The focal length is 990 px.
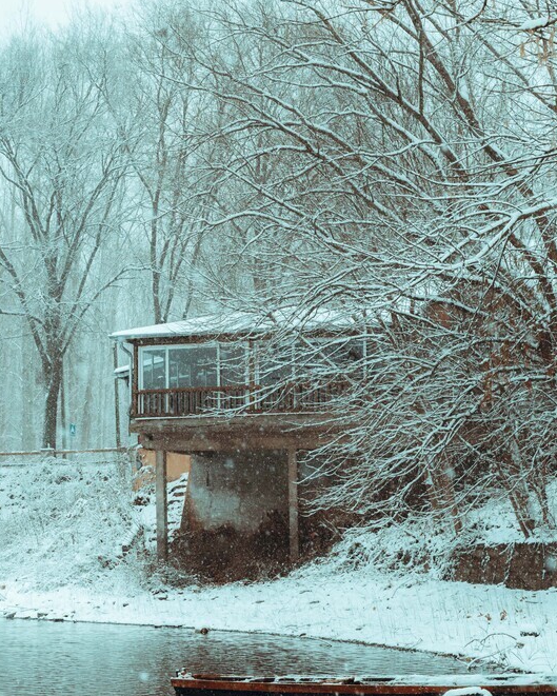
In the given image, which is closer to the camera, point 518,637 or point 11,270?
point 518,637

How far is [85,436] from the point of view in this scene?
47.9 m

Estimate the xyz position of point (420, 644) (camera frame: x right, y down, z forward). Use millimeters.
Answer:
(2301, 4798, 15764)

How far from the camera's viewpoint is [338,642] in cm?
1698

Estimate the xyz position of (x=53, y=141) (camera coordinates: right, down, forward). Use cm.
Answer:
(-784, -715, 3478)

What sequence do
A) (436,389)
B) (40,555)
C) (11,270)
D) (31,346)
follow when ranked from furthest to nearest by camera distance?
(31,346) > (11,270) > (40,555) > (436,389)

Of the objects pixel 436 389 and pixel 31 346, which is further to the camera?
pixel 31 346

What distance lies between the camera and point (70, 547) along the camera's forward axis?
83.8ft

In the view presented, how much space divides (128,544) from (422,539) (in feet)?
26.3

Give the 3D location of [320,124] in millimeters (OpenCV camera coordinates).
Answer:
(660, -3508, 15893)

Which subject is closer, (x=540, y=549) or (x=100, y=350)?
(x=540, y=549)

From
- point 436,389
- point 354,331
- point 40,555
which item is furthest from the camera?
point 40,555

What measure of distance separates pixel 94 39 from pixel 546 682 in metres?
31.4

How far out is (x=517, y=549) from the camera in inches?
714

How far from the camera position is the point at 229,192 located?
759 inches

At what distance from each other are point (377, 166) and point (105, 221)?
77.7 ft

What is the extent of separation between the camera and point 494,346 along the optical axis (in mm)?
13653

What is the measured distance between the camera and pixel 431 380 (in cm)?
1463

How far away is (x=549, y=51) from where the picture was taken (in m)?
5.08

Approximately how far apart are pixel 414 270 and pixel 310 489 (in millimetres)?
13964

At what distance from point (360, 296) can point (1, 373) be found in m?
39.8

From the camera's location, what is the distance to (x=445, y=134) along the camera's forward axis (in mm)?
17145

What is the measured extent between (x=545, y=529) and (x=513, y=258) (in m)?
6.89
